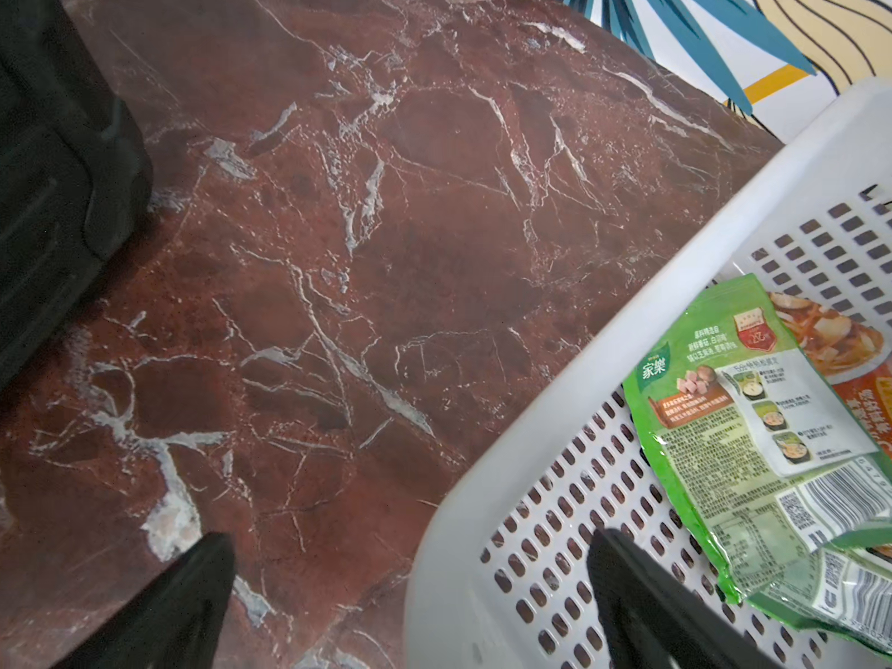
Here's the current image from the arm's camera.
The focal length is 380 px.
The gap from the gripper tips to the white basket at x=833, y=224 is around 30.7 cm.
The distance separating the green packet at x=777, y=477 from the fingertips is 21.8 cm.
